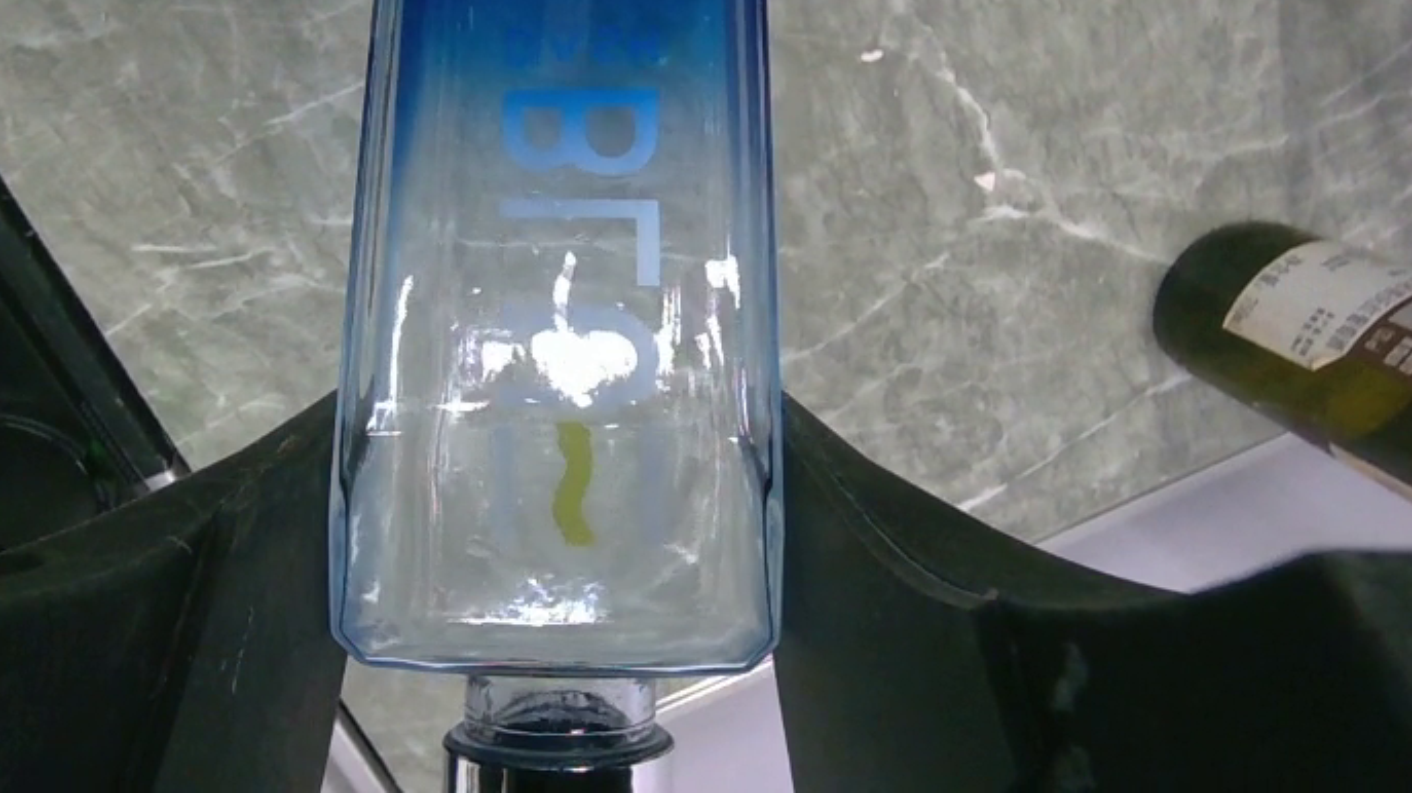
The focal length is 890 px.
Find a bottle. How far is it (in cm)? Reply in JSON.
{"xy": [1291, 319], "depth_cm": 33.1}
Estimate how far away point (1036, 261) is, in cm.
36.9
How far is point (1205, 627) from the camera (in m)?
0.041
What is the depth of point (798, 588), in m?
0.109
